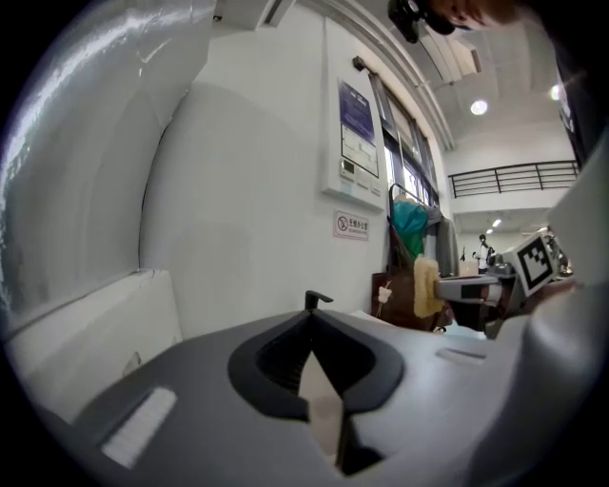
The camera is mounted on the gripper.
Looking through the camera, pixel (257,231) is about 43cm away.
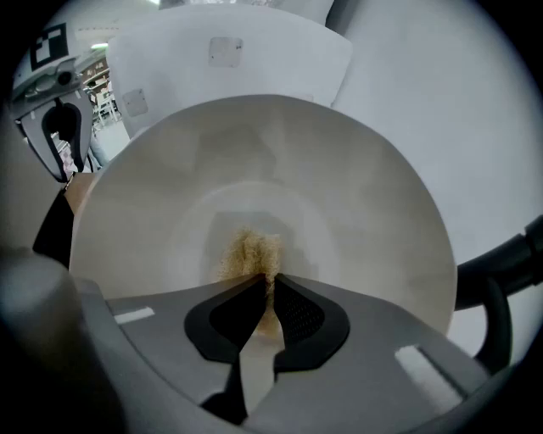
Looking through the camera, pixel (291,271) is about 12cm away.
